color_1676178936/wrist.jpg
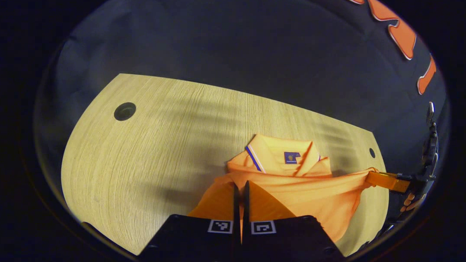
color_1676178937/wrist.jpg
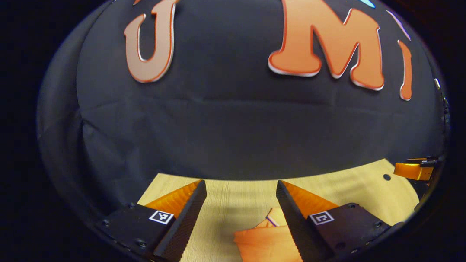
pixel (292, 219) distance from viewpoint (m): 0.078
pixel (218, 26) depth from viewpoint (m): 0.201
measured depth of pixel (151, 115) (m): 0.333
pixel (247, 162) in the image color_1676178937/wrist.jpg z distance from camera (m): 0.380
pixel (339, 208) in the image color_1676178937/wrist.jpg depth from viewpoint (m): 0.059
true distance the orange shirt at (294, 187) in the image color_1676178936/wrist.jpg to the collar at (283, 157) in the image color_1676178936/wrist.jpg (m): 0.085
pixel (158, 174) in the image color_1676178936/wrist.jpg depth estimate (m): 0.200
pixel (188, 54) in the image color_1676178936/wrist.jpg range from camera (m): 0.256
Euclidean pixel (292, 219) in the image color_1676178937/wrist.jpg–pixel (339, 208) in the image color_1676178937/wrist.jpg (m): 0.037
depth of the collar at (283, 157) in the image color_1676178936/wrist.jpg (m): 0.264
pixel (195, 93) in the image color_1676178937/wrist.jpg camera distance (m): 0.288
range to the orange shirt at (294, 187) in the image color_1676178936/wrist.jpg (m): 0.191
